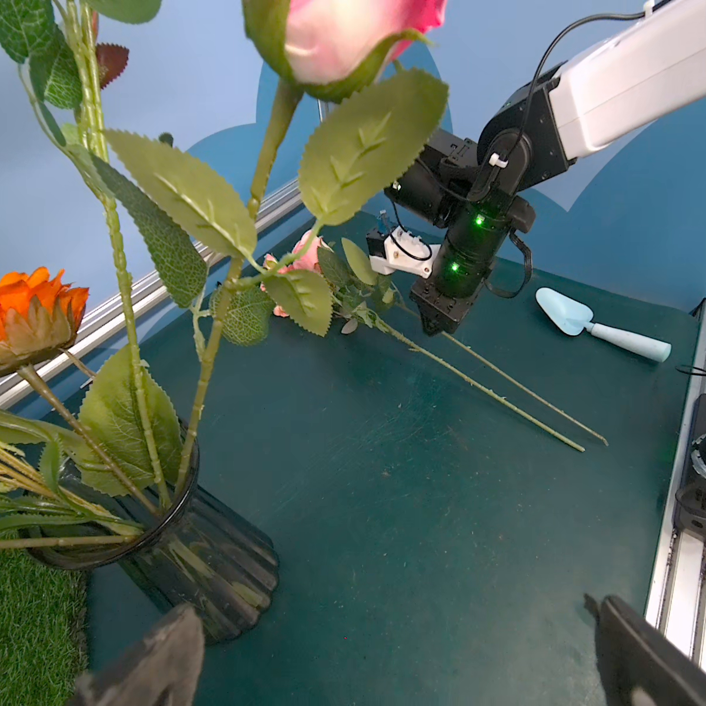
how far forward along the approach axis is the vase relative to the finger tips -> 136 mm
Is the vase right of the gripper or left of it? -> Left
